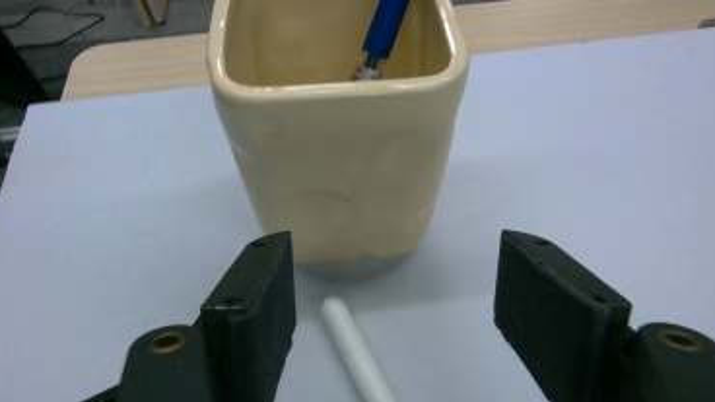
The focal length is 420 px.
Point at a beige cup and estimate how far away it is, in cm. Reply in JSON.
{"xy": [340, 142], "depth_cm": 13.8}
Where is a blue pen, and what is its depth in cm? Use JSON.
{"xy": [379, 41], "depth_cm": 16.6}
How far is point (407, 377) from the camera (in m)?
0.190
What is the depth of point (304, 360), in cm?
19.4
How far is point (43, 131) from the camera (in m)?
0.272
